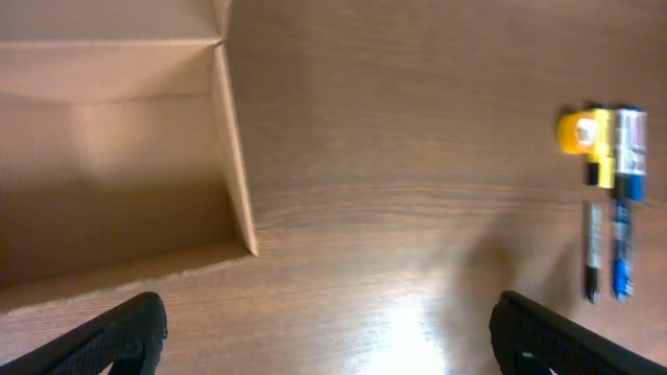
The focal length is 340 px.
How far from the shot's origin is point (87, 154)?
0.263 meters

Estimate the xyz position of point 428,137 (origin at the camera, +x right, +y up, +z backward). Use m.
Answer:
(0.105, 0.055, -0.373)

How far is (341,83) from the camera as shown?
0.338 meters

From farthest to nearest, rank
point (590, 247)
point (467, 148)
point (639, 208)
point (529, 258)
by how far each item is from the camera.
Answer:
point (639, 208) > point (590, 247) > point (529, 258) > point (467, 148)

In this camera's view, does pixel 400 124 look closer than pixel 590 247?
Yes

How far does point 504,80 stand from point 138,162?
409 millimetres

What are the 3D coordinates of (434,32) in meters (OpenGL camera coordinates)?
(0.113, 0.173, -0.379)

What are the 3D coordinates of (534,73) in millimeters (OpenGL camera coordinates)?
(259, 146, -431)

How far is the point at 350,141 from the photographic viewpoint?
0.341 metres

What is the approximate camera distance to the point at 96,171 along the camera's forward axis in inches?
10.43

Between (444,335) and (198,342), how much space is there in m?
0.258

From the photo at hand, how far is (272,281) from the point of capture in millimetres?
312

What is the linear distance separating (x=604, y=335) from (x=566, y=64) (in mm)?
383

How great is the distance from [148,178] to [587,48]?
57.0cm

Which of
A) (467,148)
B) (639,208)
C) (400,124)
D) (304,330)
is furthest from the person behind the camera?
(639,208)

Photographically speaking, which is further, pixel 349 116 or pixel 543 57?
pixel 543 57

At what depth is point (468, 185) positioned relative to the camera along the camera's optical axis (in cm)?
39.2

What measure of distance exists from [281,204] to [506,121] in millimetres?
295

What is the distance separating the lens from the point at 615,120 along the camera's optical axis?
1.585ft

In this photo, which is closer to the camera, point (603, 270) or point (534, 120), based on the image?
point (534, 120)

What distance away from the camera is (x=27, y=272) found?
249mm

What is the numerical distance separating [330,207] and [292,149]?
0.218ft

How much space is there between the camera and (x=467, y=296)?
389mm
